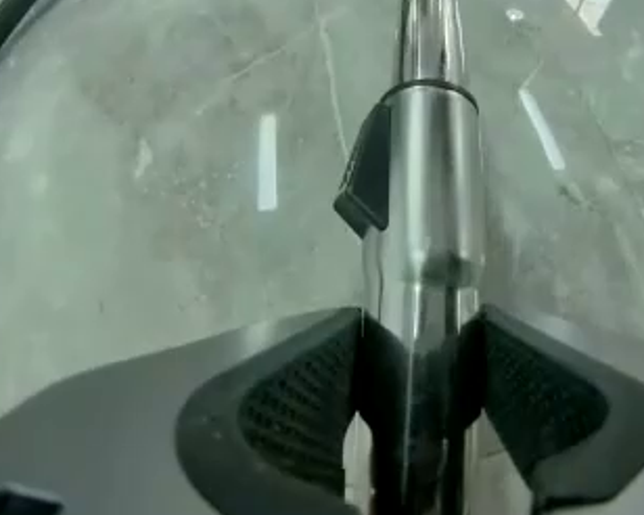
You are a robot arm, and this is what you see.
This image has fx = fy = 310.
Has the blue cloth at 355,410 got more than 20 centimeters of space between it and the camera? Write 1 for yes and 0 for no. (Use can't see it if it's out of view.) can't see it
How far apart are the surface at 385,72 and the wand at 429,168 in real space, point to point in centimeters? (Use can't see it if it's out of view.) Roughly 11.7 centimeters
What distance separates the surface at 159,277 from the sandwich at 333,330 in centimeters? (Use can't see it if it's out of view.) can't see it
